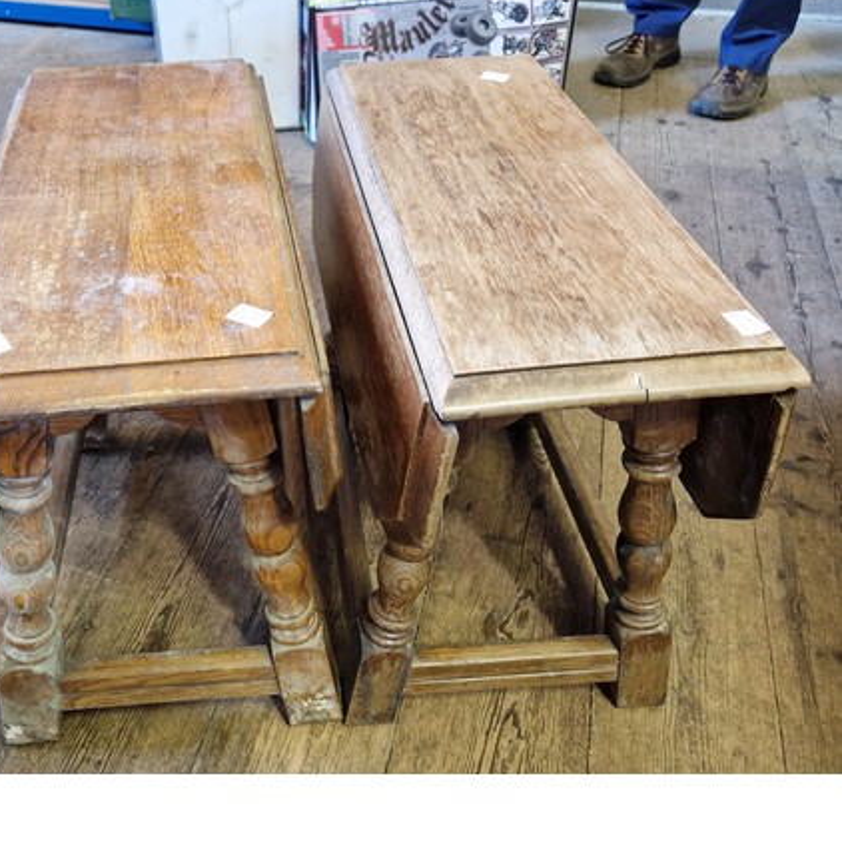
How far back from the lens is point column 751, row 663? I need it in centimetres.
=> Around 192.7 centimetres.
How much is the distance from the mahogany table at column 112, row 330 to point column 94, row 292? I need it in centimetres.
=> Roughly 6.8 centimetres in a straight line.
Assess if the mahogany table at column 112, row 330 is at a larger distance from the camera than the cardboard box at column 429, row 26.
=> No.
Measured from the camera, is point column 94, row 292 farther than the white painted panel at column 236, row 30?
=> No.
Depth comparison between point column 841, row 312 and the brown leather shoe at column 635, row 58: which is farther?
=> The brown leather shoe at column 635, row 58 lies farther out.
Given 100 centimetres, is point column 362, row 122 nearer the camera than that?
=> No.
